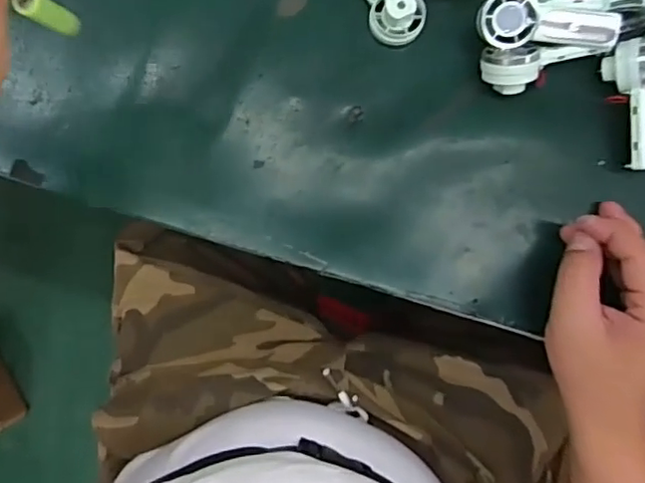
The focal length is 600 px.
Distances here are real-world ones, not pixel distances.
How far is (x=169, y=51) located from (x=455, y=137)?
229 mm

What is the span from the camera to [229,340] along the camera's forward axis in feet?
1.84

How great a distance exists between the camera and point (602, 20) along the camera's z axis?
42.3 cm

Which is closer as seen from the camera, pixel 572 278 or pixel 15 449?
pixel 572 278

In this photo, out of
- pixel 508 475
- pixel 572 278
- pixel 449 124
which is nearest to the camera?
pixel 572 278

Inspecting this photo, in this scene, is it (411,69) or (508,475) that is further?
(508,475)

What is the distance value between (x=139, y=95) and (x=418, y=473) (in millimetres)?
372

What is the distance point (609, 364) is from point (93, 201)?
36.8 centimetres

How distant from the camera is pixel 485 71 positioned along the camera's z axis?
1.428 feet

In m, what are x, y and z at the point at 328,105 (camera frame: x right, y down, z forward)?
(0.004, -0.104, 0.450)

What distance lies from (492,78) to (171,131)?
0.791ft

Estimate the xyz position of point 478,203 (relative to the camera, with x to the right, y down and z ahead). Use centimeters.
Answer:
(11.5, -3.0, 45.8)

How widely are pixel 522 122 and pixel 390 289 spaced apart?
0.523 ft

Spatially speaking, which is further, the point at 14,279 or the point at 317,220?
the point at 14,279

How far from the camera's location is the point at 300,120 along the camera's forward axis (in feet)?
1.47

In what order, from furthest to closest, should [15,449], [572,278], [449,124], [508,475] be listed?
[15,449] > [508,475] > [449,124] > [572,278]

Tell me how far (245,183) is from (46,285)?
0.88 metres

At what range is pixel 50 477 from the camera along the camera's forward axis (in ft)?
3.73

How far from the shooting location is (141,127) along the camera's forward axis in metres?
0.45

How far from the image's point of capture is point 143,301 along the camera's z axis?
0.57m

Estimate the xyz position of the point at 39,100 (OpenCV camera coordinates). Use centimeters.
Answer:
(-22.0, -10.9, 43.7)

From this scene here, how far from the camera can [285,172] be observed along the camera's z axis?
1.467 ft

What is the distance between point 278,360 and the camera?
55.8 cm
